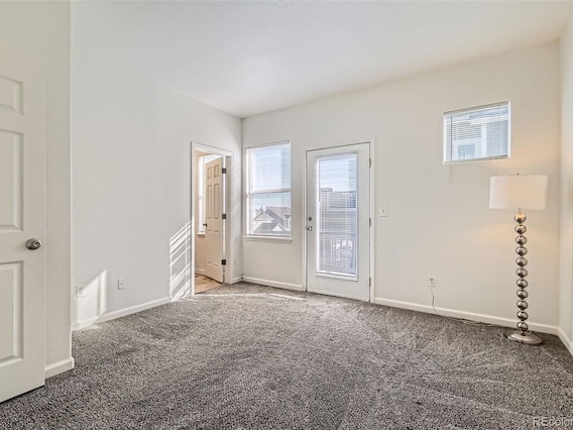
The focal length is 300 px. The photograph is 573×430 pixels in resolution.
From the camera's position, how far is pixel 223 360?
230 cm

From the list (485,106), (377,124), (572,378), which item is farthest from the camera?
(377,124)

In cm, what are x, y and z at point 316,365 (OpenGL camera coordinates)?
(22, -111, -226)

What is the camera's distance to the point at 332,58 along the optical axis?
3068 mm

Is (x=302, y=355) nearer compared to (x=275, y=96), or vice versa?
(x=302, y=355)

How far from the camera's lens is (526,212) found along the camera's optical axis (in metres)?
3.03

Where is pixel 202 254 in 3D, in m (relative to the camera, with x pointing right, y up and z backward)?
(-1.52, -0.72, -5.42)

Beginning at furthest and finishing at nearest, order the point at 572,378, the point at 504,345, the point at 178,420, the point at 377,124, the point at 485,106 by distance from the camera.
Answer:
the point at 377,124
the point at 485,106
the point at 504,345
the point at 572,378
the point at 178,420

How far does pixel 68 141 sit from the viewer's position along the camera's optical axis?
207 centimetres

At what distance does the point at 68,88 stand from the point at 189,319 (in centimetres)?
234

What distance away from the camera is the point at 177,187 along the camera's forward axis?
12.8ft

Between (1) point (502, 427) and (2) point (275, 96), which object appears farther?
(2) point (275, 96)

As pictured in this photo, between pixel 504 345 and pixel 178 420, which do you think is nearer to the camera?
pixel 178 420

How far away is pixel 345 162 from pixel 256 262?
6.79 feet

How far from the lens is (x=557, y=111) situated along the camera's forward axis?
9.49ft

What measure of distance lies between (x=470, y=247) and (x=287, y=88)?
2759 mm

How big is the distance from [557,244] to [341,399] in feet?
8.26

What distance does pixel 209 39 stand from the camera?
2689 millimetres

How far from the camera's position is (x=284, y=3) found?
2261mm

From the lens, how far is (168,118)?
3792 mm

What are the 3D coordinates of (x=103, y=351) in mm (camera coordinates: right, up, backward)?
(-1486, -1107, -2414)

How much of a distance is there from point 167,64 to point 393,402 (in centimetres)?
353

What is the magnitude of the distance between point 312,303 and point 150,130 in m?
2.88
